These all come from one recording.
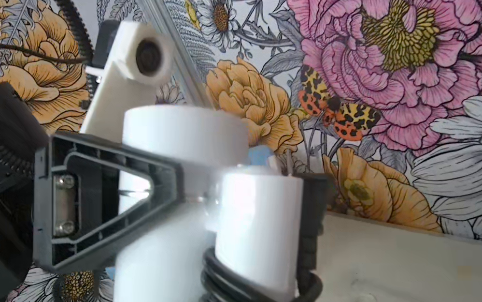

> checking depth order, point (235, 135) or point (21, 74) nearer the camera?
I'd say point (235, 135).
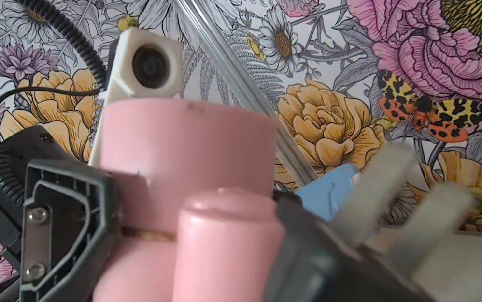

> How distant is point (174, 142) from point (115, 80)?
Somewhere around 10.7 centimetres.
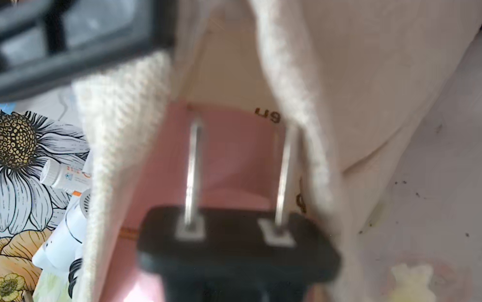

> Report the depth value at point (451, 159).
Looks like 20.0 centimetres.
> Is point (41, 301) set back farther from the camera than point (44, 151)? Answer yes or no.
no
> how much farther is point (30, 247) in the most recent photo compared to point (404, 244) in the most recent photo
42.2 centimetres, approximately.
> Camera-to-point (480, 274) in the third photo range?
I'd say 16.9 centimetres.
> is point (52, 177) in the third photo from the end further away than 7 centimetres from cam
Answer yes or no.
yes
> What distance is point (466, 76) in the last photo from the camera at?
Roughly 21.3 centimetres from the viewpoint.
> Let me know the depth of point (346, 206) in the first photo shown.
Around 68.0 centimetres.
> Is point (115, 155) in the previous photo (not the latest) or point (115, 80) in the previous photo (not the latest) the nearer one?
It looks like point (115, 155) in the previous photo (not the latest) is nearer.
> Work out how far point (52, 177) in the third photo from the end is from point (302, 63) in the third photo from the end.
That's roughly 49.0 centimetres.
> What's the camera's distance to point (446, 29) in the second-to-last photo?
44.3 centimetres.
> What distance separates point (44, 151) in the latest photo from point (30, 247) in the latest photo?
About 18.6 centimetres apart.
